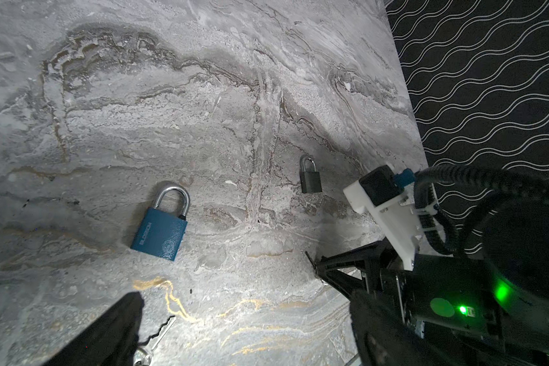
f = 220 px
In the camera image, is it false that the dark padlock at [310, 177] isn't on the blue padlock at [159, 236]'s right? yes
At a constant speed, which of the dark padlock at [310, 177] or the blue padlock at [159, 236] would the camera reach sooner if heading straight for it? the blue padlock
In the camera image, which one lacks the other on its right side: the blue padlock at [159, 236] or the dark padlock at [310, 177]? the dark padlock
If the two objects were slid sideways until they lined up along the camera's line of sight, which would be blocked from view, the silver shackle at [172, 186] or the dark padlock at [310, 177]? the dark padlock
